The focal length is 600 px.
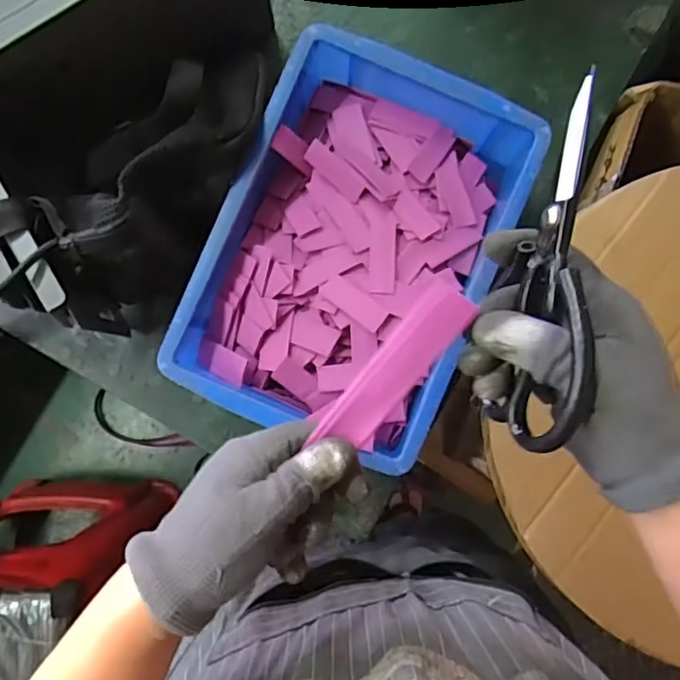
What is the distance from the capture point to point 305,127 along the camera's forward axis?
1.673 feet

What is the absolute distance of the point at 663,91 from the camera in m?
0.521

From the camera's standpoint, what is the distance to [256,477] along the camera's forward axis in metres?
0.300

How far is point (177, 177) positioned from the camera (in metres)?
0.420

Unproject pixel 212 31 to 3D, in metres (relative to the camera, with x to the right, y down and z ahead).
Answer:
(-0.112, -0.269, 0.521)

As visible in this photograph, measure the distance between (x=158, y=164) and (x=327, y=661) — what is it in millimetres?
331

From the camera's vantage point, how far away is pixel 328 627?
37.1 cm

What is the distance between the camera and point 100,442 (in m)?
1.247

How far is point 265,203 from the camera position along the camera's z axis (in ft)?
1.639

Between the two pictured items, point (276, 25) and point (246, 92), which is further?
point (276, 25)

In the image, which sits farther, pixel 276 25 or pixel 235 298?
pixel 276 25

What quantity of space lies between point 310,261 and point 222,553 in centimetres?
26.2

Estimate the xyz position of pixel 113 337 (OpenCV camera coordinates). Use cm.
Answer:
(-20.1, -0.2, 52.8)

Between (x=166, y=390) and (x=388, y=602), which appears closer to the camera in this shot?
(x=388, y=602)

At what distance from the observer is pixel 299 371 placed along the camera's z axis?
0.469 m

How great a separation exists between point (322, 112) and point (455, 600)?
0.397 m

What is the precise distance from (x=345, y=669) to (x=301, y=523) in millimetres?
97

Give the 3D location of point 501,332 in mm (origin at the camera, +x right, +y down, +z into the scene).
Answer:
(74, -3, 272)

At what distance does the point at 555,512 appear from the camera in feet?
1.466

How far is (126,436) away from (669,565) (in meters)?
1.161

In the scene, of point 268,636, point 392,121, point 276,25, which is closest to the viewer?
point 268,636

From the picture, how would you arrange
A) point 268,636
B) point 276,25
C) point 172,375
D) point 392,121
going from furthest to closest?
1. point 276,25
2. point 392,121
3. point 172,375
4. point 268,636

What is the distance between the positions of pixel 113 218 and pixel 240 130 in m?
0.114
